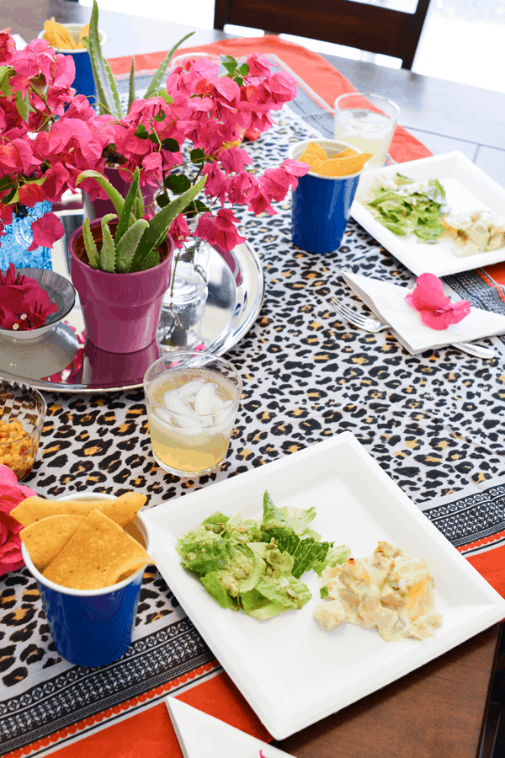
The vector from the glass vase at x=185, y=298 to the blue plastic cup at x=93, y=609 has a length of 40 cm.
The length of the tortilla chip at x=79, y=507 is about 9 cm.
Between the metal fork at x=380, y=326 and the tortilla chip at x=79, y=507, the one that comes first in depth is the tortilla chip.
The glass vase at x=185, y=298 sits 103 cm from the camera.
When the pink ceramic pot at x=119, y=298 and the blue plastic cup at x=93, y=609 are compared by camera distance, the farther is the pink ceramic pot.
